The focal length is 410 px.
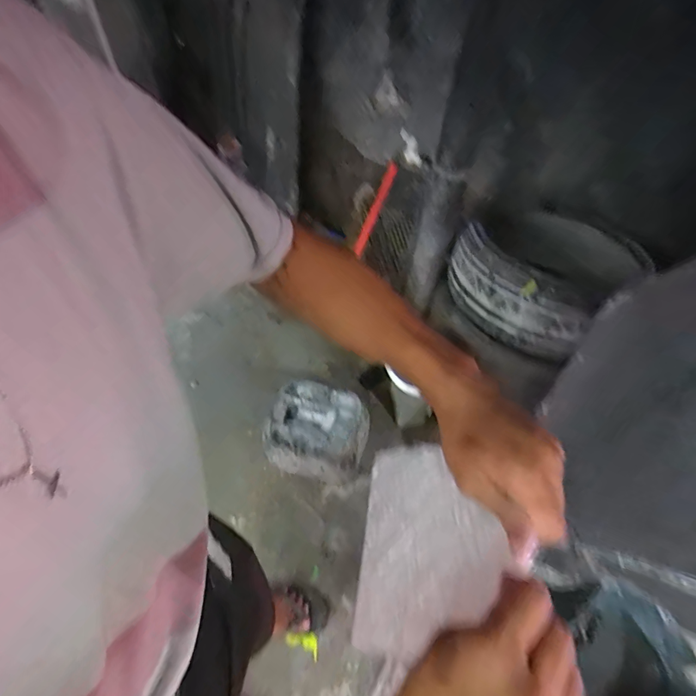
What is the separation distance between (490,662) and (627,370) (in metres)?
1.084

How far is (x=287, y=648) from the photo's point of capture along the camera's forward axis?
106.8 cm

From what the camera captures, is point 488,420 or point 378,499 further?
point 378,499

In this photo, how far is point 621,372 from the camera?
1073 millimetres

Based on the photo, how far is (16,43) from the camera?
0.606 ft

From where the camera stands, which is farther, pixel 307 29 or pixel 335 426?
pixel 307 29

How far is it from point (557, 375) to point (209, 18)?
187.7 centimetres

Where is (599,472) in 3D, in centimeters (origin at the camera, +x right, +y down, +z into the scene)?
(75.8, 37.6, 122.4)

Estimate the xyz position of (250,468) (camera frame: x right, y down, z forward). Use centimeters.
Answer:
(-31.4, 38.8, 130.9)

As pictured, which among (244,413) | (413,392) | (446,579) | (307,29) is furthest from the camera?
(307,29)

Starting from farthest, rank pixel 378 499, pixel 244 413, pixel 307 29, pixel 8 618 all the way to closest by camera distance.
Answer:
pixel 307 29 → pixel 244 413 → pixel 378 499 → pixel 8 618

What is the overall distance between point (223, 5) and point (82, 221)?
1.865 meters

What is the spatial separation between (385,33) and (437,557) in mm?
1704

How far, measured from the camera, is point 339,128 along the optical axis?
1.792 metres

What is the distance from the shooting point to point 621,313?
0.994 meters

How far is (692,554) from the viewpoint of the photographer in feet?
3.503

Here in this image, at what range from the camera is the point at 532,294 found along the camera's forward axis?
1157 mm

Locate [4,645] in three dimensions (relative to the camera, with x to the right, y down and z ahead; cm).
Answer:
(-18.0, 15.6, 21.4)

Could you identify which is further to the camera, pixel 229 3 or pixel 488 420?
pixel 229 3

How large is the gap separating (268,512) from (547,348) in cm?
98.2

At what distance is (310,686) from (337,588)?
0.744 feet

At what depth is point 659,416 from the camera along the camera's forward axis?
1.051 m

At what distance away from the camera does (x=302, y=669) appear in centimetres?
103.4
